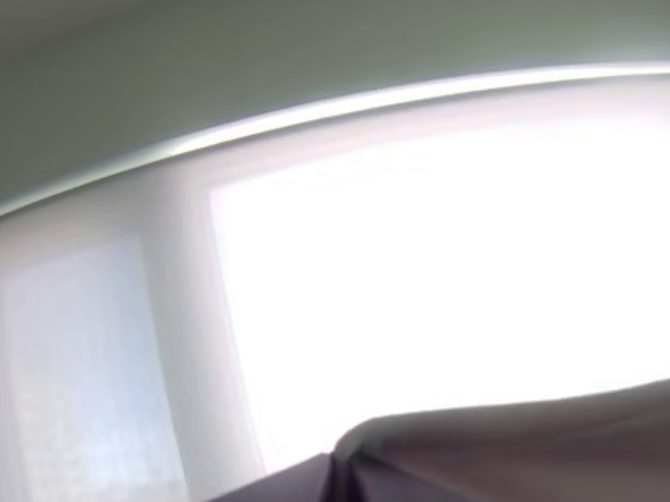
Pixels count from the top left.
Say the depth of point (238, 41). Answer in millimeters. 1123 mm.
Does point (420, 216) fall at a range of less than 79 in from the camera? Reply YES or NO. YES.
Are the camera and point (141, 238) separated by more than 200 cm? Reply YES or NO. NO.
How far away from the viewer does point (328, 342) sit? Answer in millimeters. 937 mm.
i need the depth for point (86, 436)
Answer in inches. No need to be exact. 36 in.
